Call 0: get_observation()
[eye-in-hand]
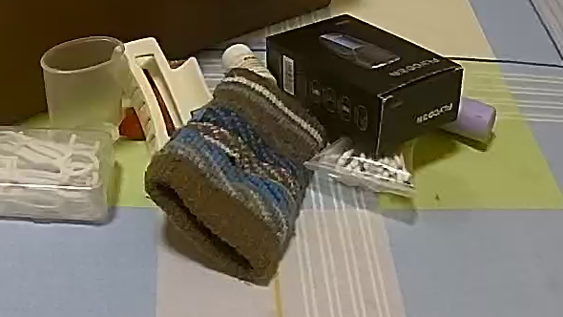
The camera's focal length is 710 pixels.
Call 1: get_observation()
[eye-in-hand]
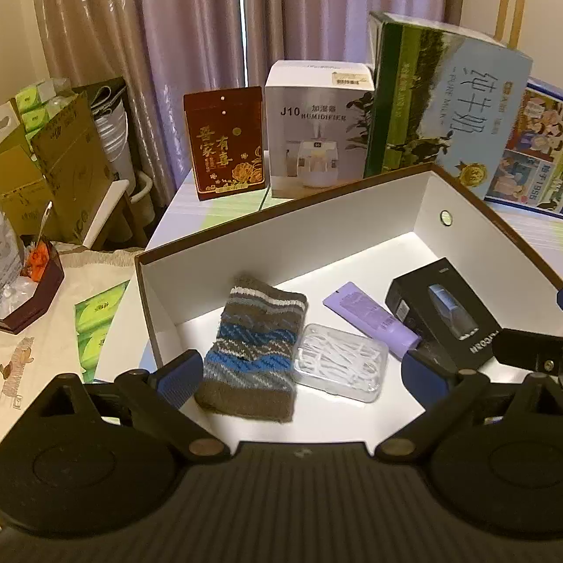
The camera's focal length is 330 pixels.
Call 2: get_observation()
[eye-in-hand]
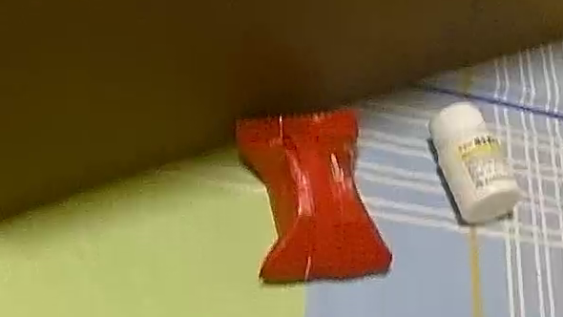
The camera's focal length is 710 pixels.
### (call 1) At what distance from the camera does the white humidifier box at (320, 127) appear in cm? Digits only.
38.8

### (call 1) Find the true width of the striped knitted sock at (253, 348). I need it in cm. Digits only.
7.8

